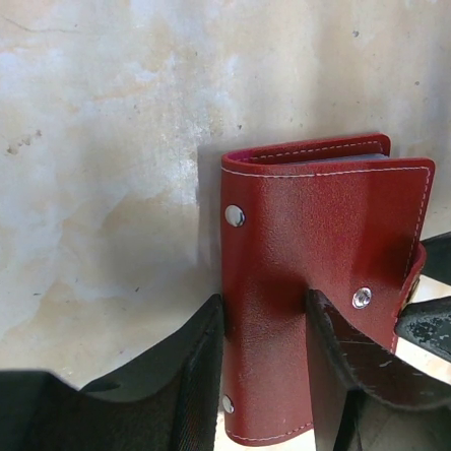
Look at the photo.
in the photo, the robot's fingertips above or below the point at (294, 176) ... below
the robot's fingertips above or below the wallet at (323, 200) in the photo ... below
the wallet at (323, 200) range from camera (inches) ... 5.4
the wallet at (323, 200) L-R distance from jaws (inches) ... right: 0.7
